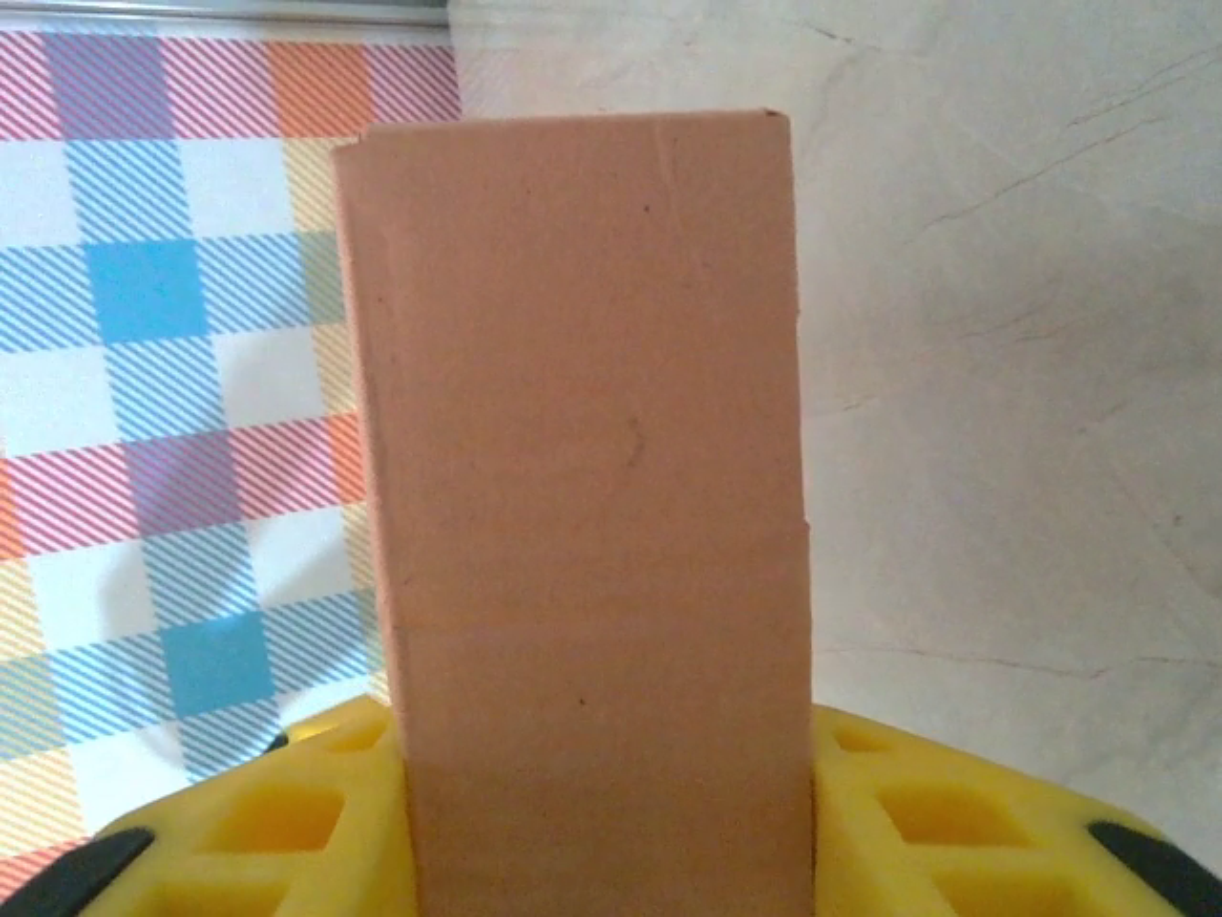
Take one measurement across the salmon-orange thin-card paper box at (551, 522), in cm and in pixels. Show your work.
Physical span ≈ 4.1 cm
Endpoints: (375, 530), (802, 512)
Span in the image = √((802 - 375)² + (530 - 512)²) = 427 px
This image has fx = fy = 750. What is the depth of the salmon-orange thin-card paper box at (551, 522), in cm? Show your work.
Depth = focal length · physical span / span in the image = 750 · 4.1 / 427 = 7.2 cm
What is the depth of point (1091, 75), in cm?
15.7
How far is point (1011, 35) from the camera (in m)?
0.17
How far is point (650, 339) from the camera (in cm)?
6.9
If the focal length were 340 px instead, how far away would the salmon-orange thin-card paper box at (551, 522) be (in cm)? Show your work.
Depth = focal length · physical span / span in the image = 340 · 4.1 / 427 = 3.3 cm
